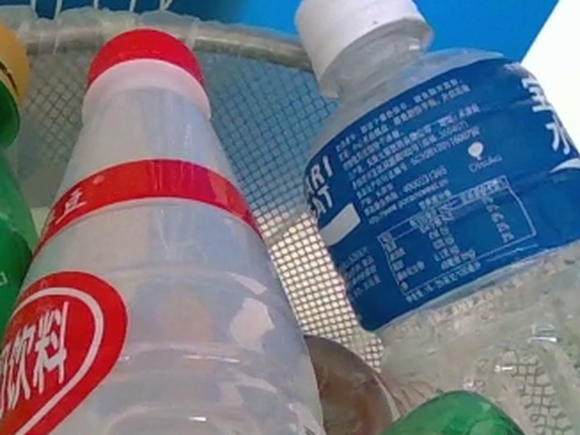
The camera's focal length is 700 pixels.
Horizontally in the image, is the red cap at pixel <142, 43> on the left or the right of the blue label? left
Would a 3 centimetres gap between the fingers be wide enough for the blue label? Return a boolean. False
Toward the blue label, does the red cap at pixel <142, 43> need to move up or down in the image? down
